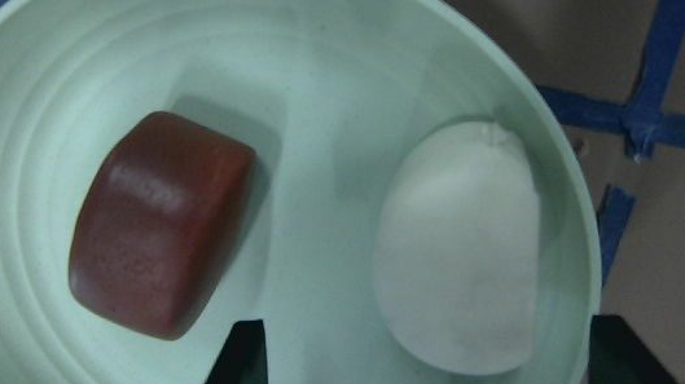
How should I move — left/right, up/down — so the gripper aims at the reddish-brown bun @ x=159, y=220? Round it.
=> 0.07 m to the left, 0.03 m up
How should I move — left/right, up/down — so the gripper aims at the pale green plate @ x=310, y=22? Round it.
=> 0.03 m to the left, 0.09 m up
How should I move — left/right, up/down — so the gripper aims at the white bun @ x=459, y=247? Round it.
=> 0.01 m to the right, 0.03 m up
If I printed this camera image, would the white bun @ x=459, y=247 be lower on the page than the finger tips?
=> no
